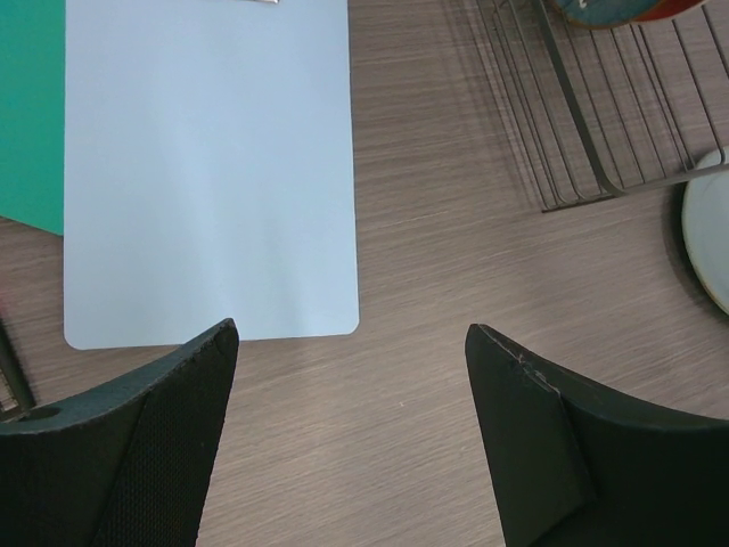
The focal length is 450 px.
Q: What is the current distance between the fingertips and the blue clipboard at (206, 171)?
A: 25.9 centimeters
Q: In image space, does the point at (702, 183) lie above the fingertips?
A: yes
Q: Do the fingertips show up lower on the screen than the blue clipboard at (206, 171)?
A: yes
